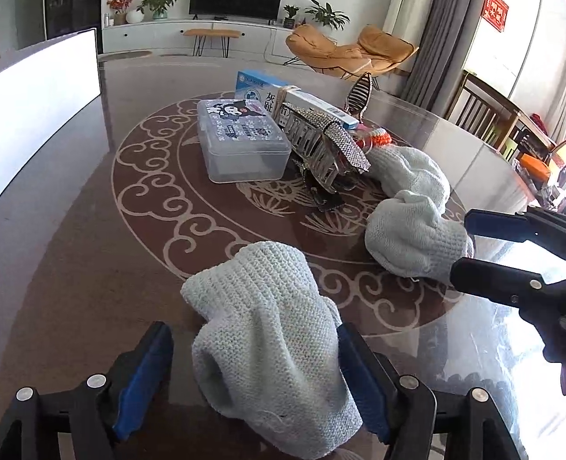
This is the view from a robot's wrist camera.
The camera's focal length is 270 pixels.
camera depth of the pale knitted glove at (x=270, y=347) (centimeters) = 9
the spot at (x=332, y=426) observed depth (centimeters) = 8
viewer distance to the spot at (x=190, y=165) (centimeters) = 21
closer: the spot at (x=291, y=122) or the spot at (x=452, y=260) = spot at (x=452, y=260)
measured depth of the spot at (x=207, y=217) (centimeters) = 18
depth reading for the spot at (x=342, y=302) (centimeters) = 16
